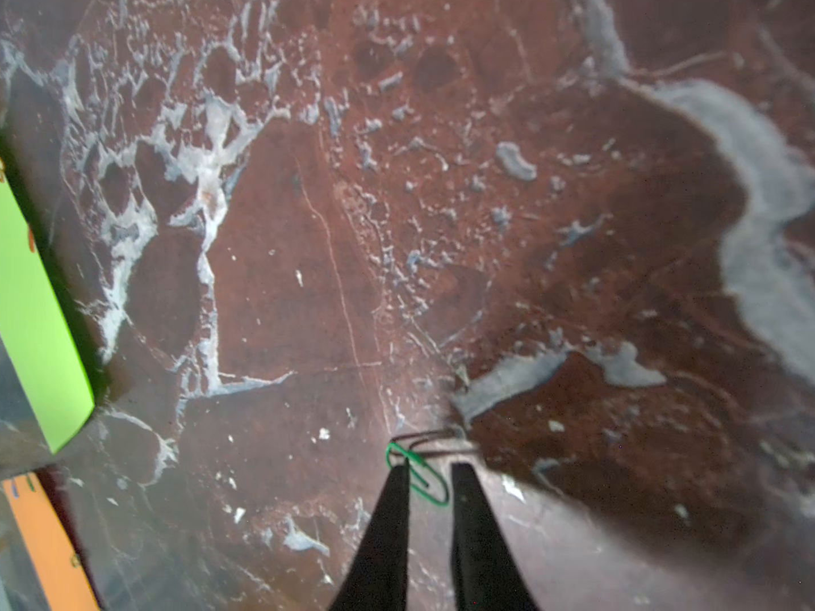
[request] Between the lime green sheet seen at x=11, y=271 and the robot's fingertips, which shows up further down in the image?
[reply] the robot's fingertips
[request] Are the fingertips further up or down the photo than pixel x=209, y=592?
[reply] up
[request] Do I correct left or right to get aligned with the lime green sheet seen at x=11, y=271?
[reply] left
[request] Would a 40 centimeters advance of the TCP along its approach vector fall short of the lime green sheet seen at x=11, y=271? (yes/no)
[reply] no
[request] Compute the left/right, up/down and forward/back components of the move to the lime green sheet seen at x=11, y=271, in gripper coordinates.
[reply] left 27.0 centimeters / down 2.5 centimeters / forward 15.3 centimeters
